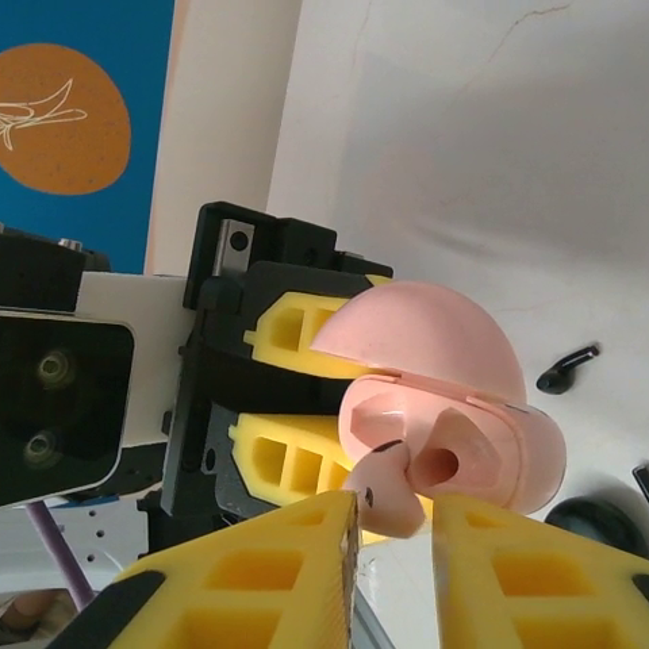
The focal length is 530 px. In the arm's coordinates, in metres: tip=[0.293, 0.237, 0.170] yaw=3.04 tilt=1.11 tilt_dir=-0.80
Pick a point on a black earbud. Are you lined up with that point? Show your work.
Black earbud: pixel (557, 379)
Spot straight below the gripper: (395, 514)
Offset right in the image ≈ -0.090 m (measured in the arm's xy plane; from this camera angle, the point appears right of the landing spot)
Offset up in the image ≈ 0.032 m
Image right, in the arm's axes = (cos(yaw), sin(yaw)) = (cos(3.04), sin(3.04)) = (-0.995, 0.101)
Image up, in the arm's axes = (-sin(yaw), cos(yaw)) = (-0.101, -0.995)
Move = offset right × image right + offset up × image up = -0.090 × (-0.995, 0.101) + 0.032 × (-0.101, -0.995) = (0.086, -0.041) m
Target = tip + move = (0.293, 0.237) + (0.086, -0.041) = (0.379, 0.196) m
Length of the move = √(0.086² + (-0.041)²) = 0.095 m
Lined up (within 0.02 m)? 0.095 ≥ 0.02, so no
